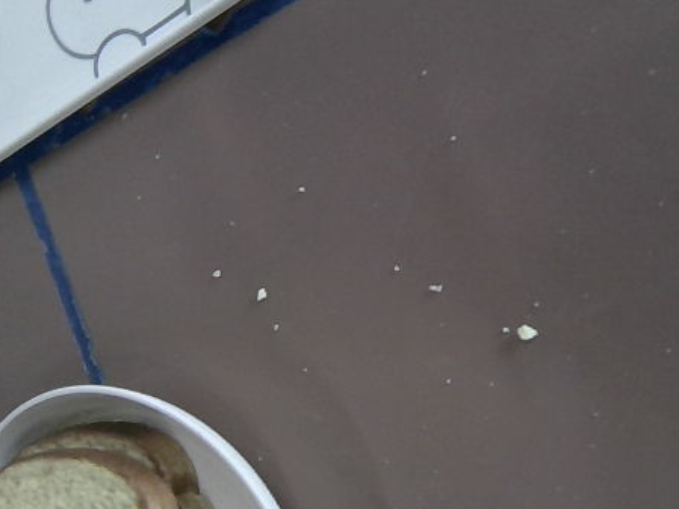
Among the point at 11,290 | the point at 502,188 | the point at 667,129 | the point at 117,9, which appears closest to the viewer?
the point at 667,129

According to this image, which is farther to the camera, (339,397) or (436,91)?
(339,397)

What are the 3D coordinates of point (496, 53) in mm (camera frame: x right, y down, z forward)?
(58, -74, 255)

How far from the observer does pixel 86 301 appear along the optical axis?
349mm

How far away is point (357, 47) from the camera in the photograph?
10.92 inches

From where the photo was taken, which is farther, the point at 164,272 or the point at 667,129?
the point at 164,272

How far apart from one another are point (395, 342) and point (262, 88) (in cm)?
12.0

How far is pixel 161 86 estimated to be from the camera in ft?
1.041

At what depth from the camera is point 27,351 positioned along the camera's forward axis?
36.9 cm

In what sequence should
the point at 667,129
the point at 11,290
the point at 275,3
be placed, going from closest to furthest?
the point at 667,129 < the point at 275,3 < the point at 11,290

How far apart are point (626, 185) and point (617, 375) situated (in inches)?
2.71

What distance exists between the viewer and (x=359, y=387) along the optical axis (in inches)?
11.51

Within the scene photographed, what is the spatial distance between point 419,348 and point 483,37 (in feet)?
0.400

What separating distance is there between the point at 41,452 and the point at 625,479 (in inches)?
9.70

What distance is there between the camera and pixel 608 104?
0.792 feet

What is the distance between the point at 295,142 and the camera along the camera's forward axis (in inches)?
11.53

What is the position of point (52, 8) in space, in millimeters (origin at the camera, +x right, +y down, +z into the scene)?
(-135, -116, 336)

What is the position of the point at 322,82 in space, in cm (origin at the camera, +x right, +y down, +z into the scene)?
(-0.7, -7.0, 28.5)

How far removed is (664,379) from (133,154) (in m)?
0.244

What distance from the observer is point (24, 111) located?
0.348 m

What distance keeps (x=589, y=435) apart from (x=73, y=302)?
0.249 meters

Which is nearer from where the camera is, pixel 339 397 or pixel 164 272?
pixel 339 397

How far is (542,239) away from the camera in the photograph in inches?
10.06
